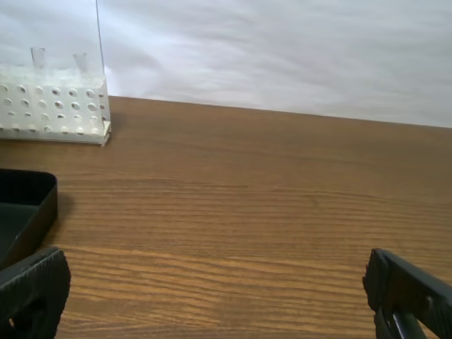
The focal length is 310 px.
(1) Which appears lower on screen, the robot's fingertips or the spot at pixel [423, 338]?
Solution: the spot at pixel [423, 338]
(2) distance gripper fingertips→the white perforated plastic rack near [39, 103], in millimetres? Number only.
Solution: 427
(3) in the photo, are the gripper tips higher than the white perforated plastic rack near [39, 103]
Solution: no
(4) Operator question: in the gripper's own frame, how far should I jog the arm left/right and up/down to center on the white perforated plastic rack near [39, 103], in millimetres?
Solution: 252 to the left and 43 down
